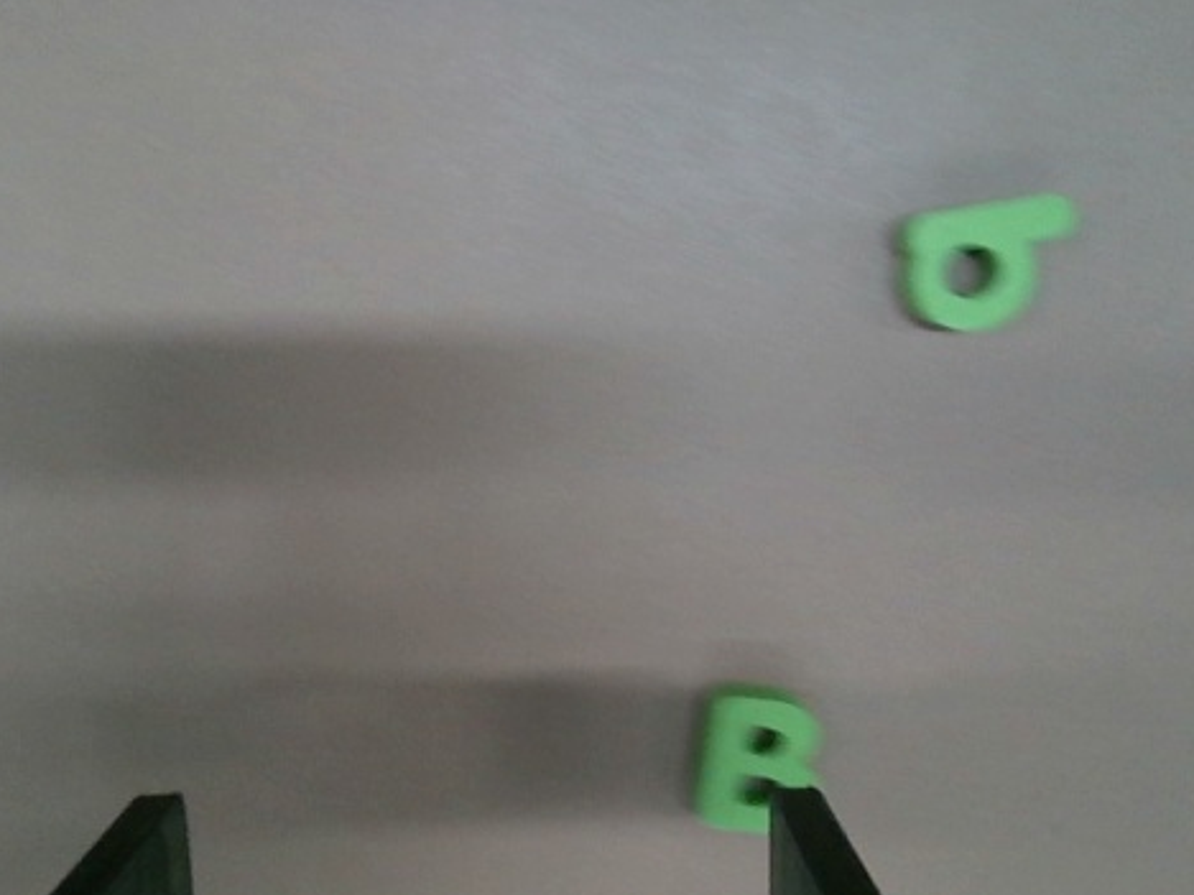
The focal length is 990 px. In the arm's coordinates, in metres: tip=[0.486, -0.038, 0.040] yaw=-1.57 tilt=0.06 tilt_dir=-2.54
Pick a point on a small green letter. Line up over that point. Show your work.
Small green letter: pixel (759, 743)
Spot straight below the gripper: (485, 688)
Error right in the image ≈ 0.060 m
Error up in the image ≈ -0.014 m
Image right, in the arm's axes = (cos(yaw), sin(yaw)) = (cos(-1.57), sin(-1.57)) = (0.001, -1.000)
Image up, in the arm's axes = (-sin(yaw), cos(yaw)) = (1.000, 0.001)
Move = error right × image right + error up × image up = 0.060 × (0.001, -1.000) + (-0.014) × (1.000, 0.001) = (-0.014, -0.060) m
Goal = tip + move = (0.486, -0.038) + (-0.014, -0.060) = (0.472, -0.098) m
Length of the move = √((-0.014)² + (-0.060)²) = 0.062 m
Lined up before the move (within 0.02 m)? 0.062 ≥ 0.02, so no
